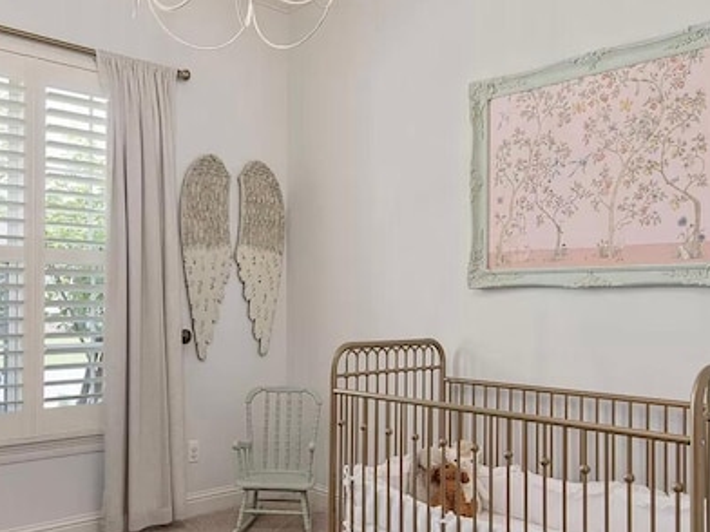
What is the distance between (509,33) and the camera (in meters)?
2.99

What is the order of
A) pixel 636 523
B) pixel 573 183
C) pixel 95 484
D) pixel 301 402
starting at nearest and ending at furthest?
pixel 636 523, pixel 573 183, pixel 95 484, pixel 301 402

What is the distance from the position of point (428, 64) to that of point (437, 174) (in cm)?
52

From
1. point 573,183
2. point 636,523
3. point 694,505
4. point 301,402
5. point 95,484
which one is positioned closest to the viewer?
point 694,505

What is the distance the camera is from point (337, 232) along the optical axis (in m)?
3.75

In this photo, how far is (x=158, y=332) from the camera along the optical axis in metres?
3.29

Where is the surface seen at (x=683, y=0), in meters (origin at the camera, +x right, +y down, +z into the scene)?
(1.11, -0.90, 2.50)

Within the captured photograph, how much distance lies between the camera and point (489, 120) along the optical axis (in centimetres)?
303

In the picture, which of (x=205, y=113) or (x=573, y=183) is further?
(x=205, y=113)

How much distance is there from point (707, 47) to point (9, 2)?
2703mm

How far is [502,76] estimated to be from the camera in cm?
299

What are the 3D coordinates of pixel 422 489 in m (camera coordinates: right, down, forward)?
(0.23, 0.77, 2.51)

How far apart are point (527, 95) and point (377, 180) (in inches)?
35.5

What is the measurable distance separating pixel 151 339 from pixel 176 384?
26 centimetres

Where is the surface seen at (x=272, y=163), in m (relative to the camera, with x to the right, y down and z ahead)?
(-0.46, -0.56, 3.97)

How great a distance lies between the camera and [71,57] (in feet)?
10.4

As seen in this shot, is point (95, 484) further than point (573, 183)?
Yes

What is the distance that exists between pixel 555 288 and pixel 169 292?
1731mm

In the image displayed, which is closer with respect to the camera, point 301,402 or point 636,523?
point 636,523

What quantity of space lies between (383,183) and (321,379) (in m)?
1.09

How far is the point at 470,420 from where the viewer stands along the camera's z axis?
309 centimetres

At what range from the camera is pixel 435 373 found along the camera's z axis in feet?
10.6

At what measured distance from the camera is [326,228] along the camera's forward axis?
3.81m
